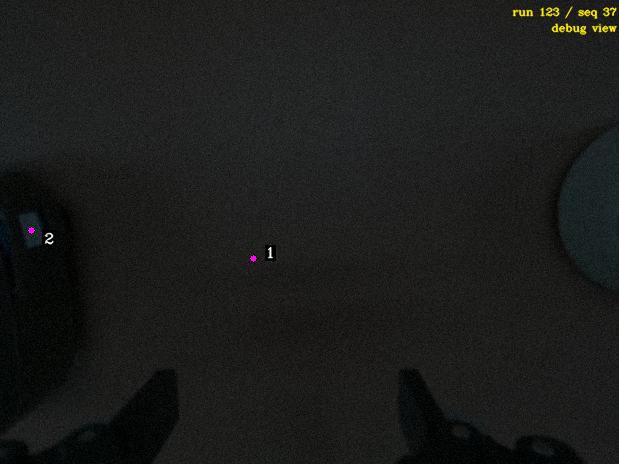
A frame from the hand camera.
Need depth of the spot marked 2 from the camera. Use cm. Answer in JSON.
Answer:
{"estimate_cm": 47.6}
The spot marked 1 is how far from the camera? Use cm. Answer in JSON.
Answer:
{"estimate_cm": 57.3}
